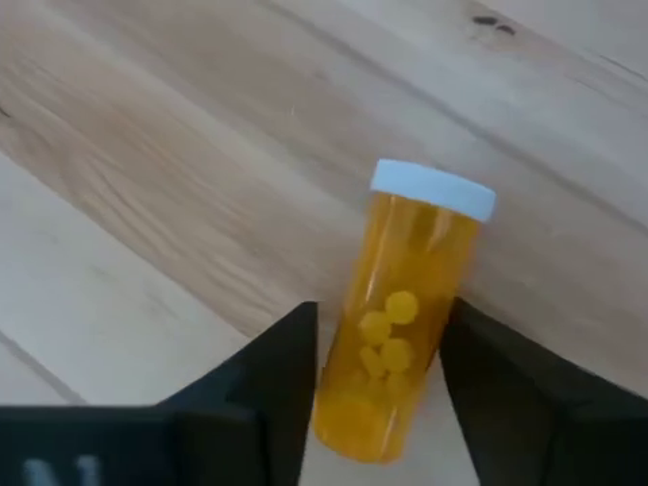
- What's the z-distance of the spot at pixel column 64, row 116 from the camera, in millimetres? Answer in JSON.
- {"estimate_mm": 113}
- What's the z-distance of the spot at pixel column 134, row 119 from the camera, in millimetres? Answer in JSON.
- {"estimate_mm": 110}
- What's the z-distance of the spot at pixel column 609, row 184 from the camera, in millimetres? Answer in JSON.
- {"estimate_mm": 92}
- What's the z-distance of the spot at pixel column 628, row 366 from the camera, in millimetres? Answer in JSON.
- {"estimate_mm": 93}
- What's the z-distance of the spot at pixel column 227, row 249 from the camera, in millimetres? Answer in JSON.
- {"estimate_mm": 107}
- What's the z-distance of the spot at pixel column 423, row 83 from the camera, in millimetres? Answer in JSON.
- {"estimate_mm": 98}
